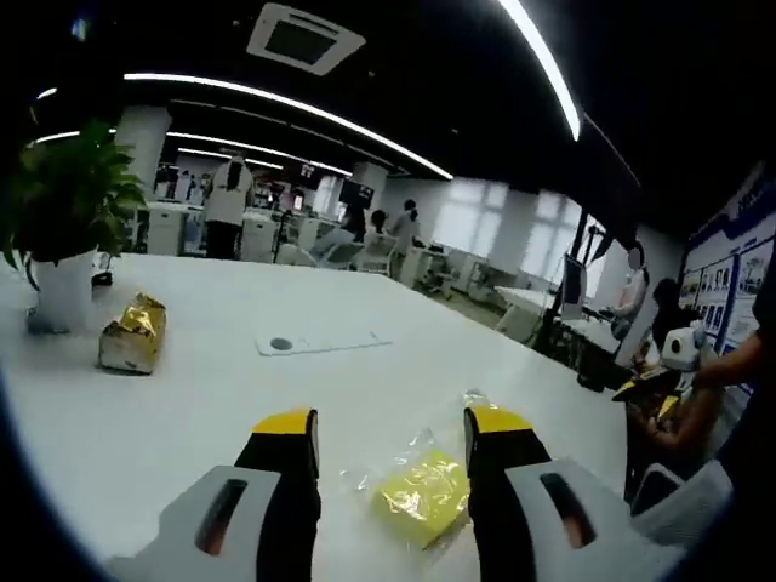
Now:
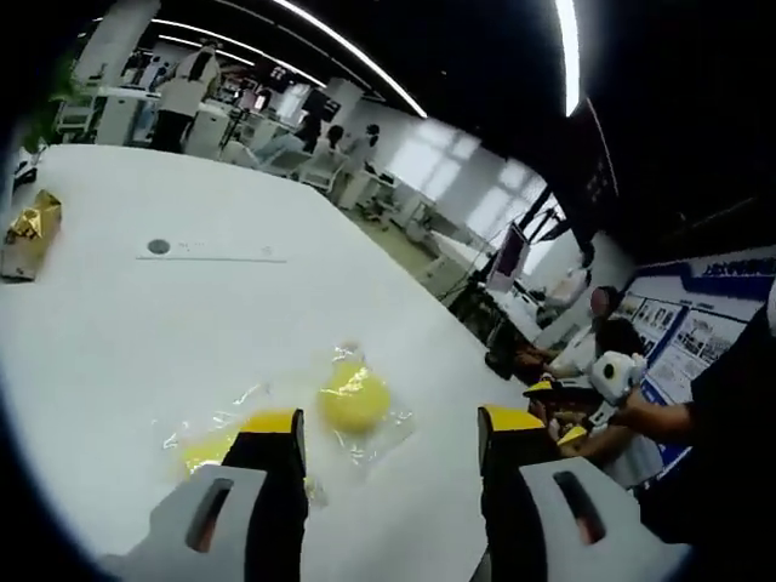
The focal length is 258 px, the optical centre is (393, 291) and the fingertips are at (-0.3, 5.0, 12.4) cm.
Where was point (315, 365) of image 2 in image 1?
[452, 413]
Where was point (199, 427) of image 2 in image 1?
[380, 471]
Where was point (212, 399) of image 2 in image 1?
[383, 449]
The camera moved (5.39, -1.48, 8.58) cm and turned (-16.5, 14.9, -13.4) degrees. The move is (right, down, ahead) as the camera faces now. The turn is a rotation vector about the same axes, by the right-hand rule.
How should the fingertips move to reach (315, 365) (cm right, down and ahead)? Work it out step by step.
Match in image 1: (452, 413)
Lens distortion: too large to triangulate
Estimated depth ≈ 31.2 cm
Right of the camera ≈ -10.0 cm
Down from the camera ≈ 9.5 cm
Offset = (right, down, depth) − fingertips = (-10.0, 9.5, 31.2) − (-0.3, 5.0, 12.4) = (-9.7, 4.5, 18.8) cm
Between the fingers? no
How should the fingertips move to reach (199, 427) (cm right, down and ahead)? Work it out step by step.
Match in image 1: (380, 471)
Lens distortion: too large to triangulate
Estimated depth ≈ 15.5 cm
Right of the camera ≈ -17.2 cm
Down from the camera ≈ 12.1 cm
Offset = (right, down, depth) − fingertips = (-17.2, 12.1, 15.5) − (-0.3, 5.0, 12.4) = (-16.9, 7.1, 3.1) cm
Between the fingers? no
